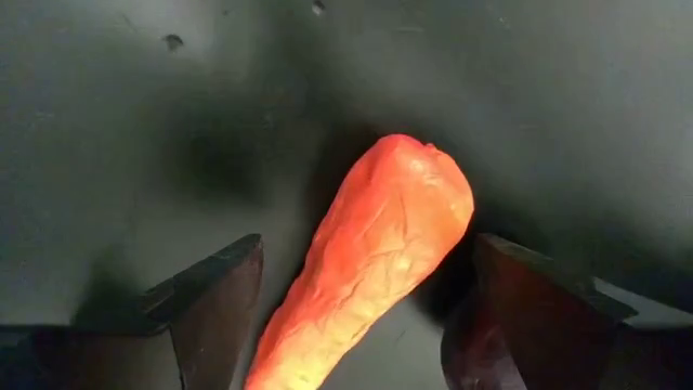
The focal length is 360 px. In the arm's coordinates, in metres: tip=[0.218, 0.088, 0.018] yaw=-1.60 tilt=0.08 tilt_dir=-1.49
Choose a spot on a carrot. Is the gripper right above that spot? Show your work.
Carrot: pixel (374, 260)
Spot straight below the gripper: (378, 252)
Gap right in the picture ≈ -0.002 m
Gap up in the picture ≈ 0.000 m
Picture right, in the arm's axes = (cos(yaw), sin(yaw)) = (cos(-1.60), sin(-1.60)) = (-0.029, -1.000)
Picture up, in the arm's axes = (-sin(yaw), cos(yaw)) = (1.000, -0.029)
Move = gap right · picture right + gap up · picture up = -0.002 · (-0.029, -1.000) + 0.000 · (1.000, -0.029) = (0.000, 0.002) m
Goal = tip + move = (0.218, 0.088) + (0.000, 0.002) = (0.218, 0.090) m
Length of the move = √(0.000² + 0.002²) = 0.002 m
Lined up (within 0.02 m)? 0.002 < 0.02, so yes
